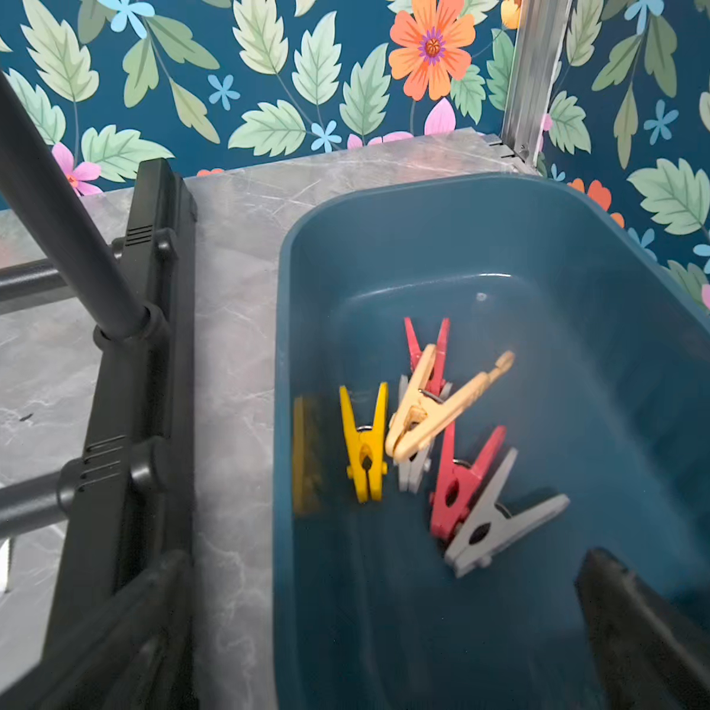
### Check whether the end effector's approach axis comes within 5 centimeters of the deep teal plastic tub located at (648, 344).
no

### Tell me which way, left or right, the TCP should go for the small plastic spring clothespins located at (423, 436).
right

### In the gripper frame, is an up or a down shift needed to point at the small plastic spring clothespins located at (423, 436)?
down

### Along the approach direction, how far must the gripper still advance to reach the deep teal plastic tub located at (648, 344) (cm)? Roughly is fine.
11 centimeters

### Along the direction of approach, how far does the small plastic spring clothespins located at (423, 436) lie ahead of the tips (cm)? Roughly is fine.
9 centimeters

